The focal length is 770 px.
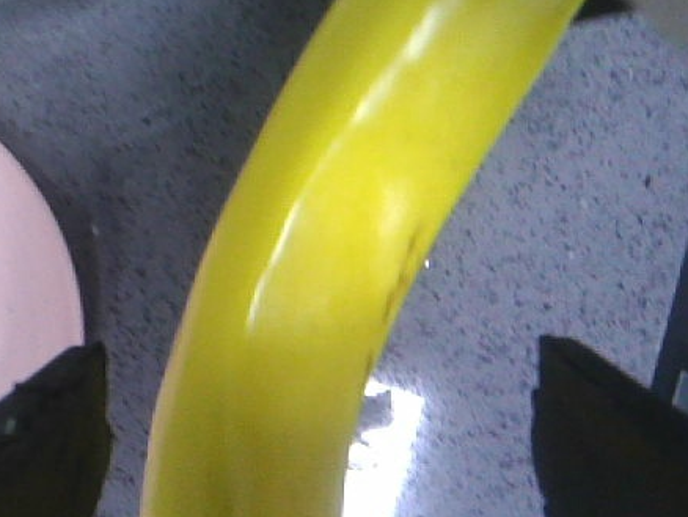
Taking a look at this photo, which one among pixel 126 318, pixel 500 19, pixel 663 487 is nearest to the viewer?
pixel 663 487

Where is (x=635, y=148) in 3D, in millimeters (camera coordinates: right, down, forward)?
(110, -42, 297)

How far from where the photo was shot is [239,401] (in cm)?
13.9

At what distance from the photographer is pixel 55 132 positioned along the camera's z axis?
0.27 m

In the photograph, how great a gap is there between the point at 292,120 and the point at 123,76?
15.7 centimetres

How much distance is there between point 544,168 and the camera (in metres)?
0.29

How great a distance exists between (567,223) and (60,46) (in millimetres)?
197

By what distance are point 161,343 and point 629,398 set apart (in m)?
0.20

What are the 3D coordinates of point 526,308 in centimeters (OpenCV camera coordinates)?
(6.7, 1.8, 28.6)

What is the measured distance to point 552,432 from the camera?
0.11 meters

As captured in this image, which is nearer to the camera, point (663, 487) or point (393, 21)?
point (663, 487)

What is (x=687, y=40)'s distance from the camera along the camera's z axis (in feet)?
0.27

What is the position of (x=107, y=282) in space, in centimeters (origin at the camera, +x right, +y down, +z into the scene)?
(-8.2, 0.8, 26.8)

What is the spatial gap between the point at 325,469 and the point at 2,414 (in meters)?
0.07

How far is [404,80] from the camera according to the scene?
13.5cm

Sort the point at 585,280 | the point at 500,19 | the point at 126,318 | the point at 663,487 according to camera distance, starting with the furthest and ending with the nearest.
1. the point at 585,280
2. the point at 126,318
3. the point at 500,19
4. the point at 663,487

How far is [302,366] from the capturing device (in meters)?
0.14

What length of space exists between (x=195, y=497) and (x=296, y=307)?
38 millimetres

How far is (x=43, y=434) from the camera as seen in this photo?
0.09 m

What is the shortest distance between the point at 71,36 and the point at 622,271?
0.22 meters

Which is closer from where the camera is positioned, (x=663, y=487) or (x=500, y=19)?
(x=663, y=487)

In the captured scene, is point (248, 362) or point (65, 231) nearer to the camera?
point (248, 362)

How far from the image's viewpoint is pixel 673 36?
83 mm
